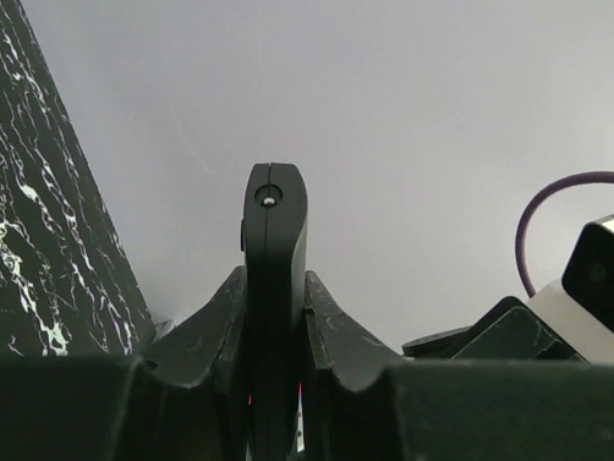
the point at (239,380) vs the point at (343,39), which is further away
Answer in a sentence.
Between the point at (239,380) and the point at (343,39), the one lying at greater depth is the point at (343,39).
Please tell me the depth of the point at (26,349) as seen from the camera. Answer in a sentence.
The depth of the point at (26,349) is 40.1 cm.
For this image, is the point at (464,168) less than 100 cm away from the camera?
yes
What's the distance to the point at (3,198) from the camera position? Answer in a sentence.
Along the camera's viewing axis, the point at (3,198) is 43.0 cm out.
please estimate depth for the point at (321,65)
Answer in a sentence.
The range from the camera to the point at (321,65) is 71.3 cm.
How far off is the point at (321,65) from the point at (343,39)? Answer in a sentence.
A string stretched from the point at (343,39) to the point at (321,65) would measure 4.9 cm.
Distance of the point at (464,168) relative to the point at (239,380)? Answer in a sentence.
Going straight from the point at (239,380) to the point at (464,168) covers 73.6 cm.
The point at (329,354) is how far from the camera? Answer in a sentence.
From the lens, the point at (329,354) is about 8.6 cm away.
